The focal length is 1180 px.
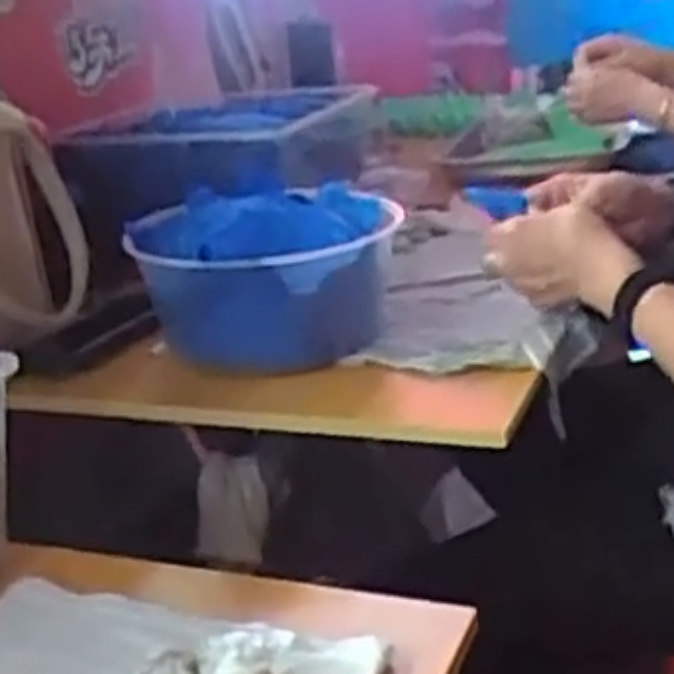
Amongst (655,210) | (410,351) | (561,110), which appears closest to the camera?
(410,351)

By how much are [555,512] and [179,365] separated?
34.4cm

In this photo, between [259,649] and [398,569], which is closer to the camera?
[259,649]

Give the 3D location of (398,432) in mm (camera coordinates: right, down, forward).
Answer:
(44, 68, 832)

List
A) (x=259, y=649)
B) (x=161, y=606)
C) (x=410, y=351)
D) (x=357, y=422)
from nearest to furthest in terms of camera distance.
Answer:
(x=259, y=649) → (x=161, y=606) → (x=357, y=422) → (x=410, y=351)

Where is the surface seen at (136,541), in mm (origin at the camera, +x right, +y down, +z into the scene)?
(-218, 222, 1258)

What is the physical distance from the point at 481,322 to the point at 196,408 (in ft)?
0.858

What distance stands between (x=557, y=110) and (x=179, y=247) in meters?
1.009

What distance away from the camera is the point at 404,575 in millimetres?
1017

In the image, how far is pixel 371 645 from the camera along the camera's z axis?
2.096 ft

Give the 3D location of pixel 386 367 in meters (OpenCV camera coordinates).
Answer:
(0.039, 0.024, 0.930)

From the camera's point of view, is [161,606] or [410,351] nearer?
[161,606]

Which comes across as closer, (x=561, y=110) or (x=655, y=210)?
(x=655, y=210)

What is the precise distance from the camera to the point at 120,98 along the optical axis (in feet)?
4.753

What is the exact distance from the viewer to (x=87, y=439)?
113.0 centimetres

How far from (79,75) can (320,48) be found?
2.313ft

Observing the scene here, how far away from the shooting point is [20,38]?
1.214 metres

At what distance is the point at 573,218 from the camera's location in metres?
0.941

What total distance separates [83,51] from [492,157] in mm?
593

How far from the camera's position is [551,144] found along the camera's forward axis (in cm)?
167.4

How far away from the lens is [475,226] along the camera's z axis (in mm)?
1356

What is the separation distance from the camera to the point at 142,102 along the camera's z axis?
59.84 inches

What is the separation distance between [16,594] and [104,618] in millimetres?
63
